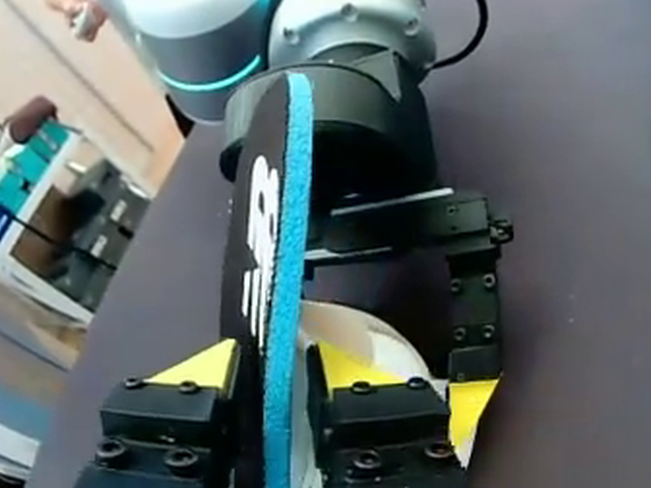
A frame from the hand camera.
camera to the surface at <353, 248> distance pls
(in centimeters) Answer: I'd estimate 18 cm.
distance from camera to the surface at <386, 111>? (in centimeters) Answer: Looks like 14 cm.
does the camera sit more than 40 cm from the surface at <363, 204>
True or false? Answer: false
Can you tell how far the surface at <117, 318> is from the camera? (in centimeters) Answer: Maybe 40 cm.
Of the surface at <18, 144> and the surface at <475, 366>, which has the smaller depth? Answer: The surface at <475, 366> is closer to the camera.
